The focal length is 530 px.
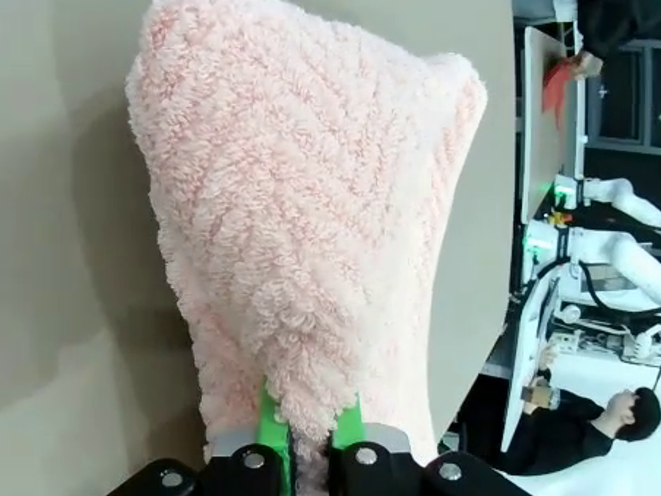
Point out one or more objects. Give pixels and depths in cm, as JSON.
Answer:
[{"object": "towel", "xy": [301, 186], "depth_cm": 12.5}]

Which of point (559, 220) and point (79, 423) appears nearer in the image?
point (79, 423)

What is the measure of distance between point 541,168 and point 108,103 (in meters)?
1.79

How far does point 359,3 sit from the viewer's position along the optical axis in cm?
27.4

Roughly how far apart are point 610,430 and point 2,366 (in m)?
2.54

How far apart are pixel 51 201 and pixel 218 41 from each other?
0.07 m

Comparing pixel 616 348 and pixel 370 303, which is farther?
pixel 616 348

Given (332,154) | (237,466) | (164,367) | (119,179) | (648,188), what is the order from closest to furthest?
(237,466), (332,154), (119,179), (164,367), (648,188)

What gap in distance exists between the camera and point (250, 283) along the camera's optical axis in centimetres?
12.2

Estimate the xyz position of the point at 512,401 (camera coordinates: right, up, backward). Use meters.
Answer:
(0.681, -0.569, -1.841)

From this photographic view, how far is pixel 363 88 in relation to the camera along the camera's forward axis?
5.56 inches

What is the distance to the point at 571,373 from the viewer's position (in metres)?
3.96

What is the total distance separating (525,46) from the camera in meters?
1.38

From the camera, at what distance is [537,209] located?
5.832 feet

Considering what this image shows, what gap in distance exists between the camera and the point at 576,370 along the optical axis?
398.6 centimetres

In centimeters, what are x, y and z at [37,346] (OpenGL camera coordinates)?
(-8.4, -2.8, -13.4)

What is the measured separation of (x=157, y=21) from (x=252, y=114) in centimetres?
3.1

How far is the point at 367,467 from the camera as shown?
104mm
